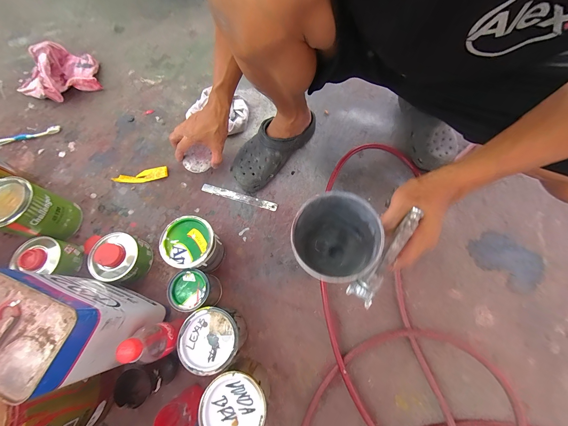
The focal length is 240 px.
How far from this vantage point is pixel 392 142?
656 mm

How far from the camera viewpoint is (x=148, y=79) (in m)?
0.750

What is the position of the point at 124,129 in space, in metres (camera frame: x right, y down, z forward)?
(-0.453, -0.236, 0.690)

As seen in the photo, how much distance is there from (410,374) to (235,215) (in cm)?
49.5

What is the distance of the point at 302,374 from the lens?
1.569 ft

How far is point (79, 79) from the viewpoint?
27.82 inches

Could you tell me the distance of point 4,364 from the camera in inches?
11.08

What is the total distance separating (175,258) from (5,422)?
0.889 ft

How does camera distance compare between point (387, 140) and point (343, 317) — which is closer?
point (343, 317)

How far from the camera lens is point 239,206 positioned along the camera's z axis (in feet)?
1.988

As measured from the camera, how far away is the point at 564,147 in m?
0.275

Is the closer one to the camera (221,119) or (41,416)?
(41,416)

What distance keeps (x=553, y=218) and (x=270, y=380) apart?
745 millimetres

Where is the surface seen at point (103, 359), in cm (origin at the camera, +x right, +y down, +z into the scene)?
(-26.8, 21.6, 36.1)

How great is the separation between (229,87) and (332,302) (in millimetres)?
495

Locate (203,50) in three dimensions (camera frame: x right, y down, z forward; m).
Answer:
(-0.261, -0.529, 0.791)

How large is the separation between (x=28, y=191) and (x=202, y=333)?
452 millimetres

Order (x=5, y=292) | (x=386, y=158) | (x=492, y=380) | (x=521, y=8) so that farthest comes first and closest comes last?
(x=386, y=158) > (x=492, y=380) > (x=5, y=292) > (x=521, y=8)

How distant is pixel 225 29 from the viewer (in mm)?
236

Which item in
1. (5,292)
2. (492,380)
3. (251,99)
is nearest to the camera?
(5,292)

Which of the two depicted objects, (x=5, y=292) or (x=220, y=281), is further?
(x=220, y=281)

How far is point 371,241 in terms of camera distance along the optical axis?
0.264 m

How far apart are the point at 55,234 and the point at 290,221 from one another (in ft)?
1.755
